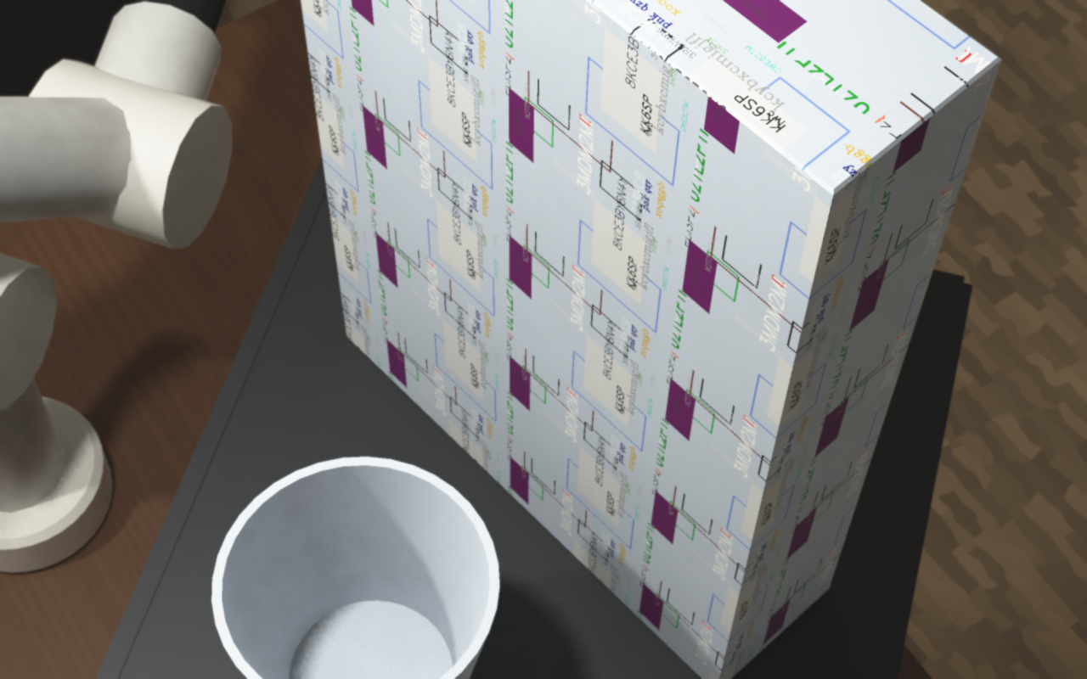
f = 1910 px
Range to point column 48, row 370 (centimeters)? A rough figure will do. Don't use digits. one hundred eight centimetres
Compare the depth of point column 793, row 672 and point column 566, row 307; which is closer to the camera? point column 566, row 307
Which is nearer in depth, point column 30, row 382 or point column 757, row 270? point column 757, row 270
